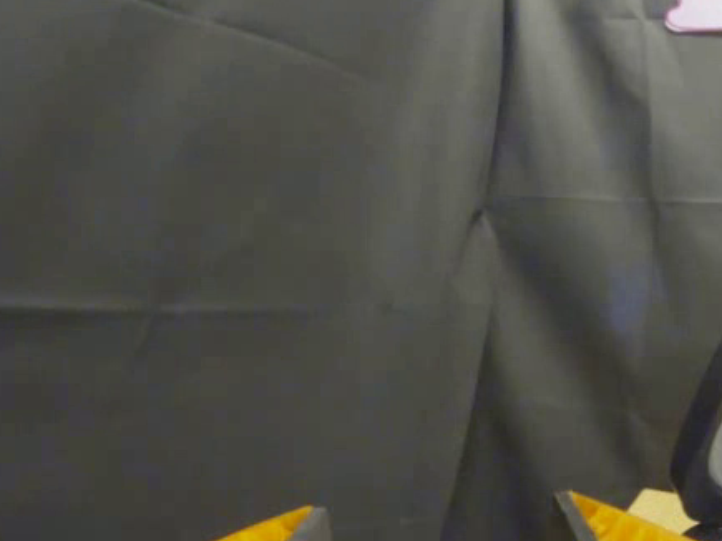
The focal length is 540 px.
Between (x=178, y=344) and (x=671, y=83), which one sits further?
(x=671, y=83)

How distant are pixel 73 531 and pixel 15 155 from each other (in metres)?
0.468

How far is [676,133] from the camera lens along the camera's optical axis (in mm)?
790

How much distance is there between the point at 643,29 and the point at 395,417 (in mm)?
954

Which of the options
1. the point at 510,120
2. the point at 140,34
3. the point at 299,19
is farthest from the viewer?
the point at 510,120

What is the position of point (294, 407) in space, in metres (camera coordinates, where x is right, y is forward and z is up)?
(-0.095, 0.703, -0.213)

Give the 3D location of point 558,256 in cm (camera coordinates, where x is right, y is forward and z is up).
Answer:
(35.4, 90.5, 2.7)

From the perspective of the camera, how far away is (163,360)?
57.9cm

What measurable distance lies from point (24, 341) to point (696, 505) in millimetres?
671

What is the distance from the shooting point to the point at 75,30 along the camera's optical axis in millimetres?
469

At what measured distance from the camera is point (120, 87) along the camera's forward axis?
20.54 inches

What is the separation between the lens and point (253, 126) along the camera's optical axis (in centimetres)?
65.4

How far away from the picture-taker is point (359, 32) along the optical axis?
2.542ft

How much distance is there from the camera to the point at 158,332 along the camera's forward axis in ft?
1.891

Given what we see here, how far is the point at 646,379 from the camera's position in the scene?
802 millimetres

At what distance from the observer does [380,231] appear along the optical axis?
819 millimetres

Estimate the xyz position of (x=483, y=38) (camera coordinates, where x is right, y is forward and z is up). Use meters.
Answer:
(0.249, 1.006, 0.561)

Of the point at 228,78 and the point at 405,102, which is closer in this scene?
the point at 228,78

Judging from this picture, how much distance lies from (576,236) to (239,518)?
75.9cm

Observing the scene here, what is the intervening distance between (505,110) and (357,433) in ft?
2.458

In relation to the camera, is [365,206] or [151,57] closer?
[151,57]

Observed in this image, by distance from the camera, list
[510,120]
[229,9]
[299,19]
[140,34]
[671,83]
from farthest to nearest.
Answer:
[510,120] > [671,83] > [299,19] > [229,9] > [140,34]

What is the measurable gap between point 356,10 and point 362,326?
573mm
